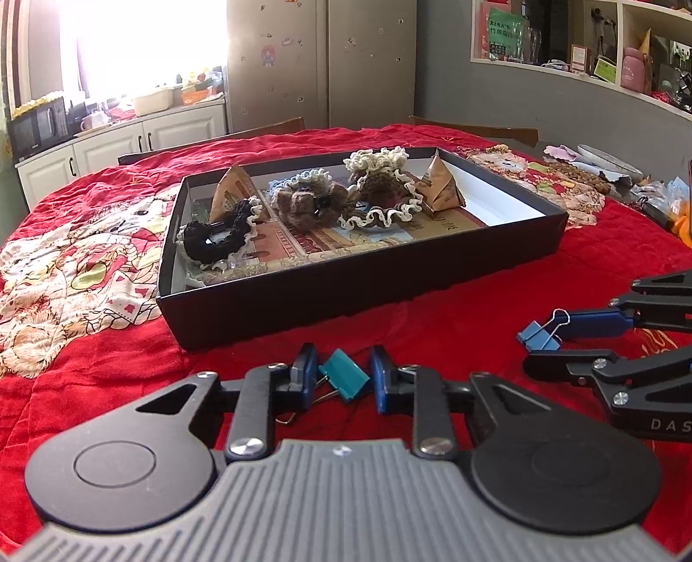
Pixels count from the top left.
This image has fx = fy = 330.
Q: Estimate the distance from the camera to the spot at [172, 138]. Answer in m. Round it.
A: 1.44
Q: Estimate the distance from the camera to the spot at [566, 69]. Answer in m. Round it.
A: 0.79
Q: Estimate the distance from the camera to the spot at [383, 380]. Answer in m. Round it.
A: 0.10
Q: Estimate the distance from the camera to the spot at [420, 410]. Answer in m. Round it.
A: 0.08
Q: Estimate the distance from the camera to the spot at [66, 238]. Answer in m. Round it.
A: 0.28
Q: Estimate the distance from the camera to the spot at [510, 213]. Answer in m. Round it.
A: 0.30
